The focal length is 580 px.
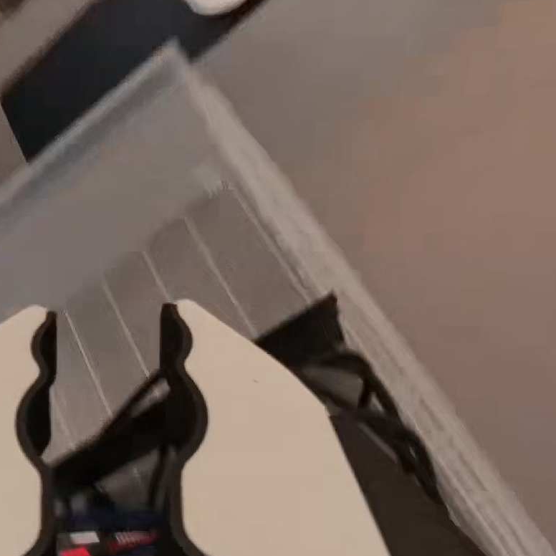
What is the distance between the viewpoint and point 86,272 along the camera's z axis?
1.212 ft

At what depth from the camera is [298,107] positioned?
1.243 ft

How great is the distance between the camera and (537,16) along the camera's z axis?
356 mm

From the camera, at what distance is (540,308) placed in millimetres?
309

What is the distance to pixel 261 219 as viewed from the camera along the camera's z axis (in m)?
0.358

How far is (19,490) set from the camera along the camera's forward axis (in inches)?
2.73

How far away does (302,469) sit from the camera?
8.5cm
